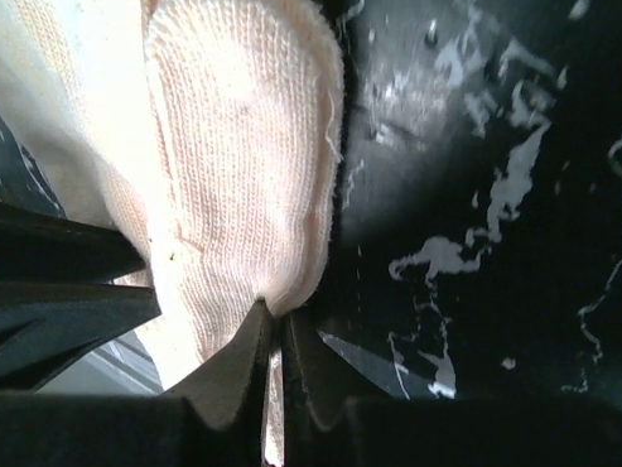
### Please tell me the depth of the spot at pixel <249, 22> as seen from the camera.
8.3 centimeters

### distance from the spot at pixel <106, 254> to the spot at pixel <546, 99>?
14.1 centimeters

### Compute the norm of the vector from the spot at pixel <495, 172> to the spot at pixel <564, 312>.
3.2 centimeters

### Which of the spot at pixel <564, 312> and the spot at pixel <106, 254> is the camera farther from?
the spot at pixel <106, 254>

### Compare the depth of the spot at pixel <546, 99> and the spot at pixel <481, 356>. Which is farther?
the spot at pixel <481, 356>

